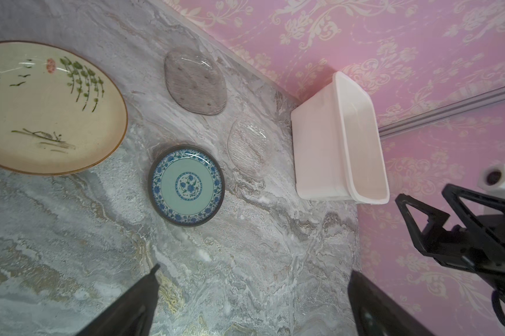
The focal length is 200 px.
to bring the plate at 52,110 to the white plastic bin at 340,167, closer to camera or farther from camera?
farther
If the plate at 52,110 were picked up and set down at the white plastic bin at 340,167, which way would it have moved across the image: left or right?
right
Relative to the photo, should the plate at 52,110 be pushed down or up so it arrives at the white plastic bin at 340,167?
down
